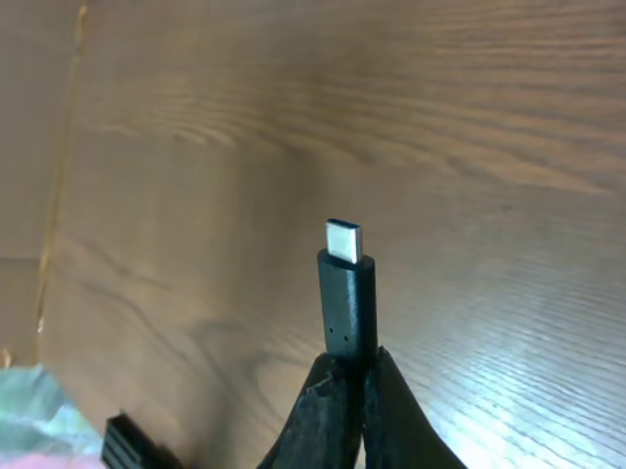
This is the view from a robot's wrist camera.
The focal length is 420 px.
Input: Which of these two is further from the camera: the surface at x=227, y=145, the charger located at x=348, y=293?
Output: the surface at x=227, y=145
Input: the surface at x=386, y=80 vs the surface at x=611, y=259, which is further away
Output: the surface at x=386, y=80
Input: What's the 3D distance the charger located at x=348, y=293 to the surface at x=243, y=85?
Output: 41.9 centimetres
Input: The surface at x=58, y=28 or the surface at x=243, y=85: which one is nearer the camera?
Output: the surface at x=243, y=85
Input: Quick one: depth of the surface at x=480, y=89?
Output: 28.3 centimetres
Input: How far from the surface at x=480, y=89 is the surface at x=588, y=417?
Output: 21.7 centimetres
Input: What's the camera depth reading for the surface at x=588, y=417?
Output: 23.2 centimetres
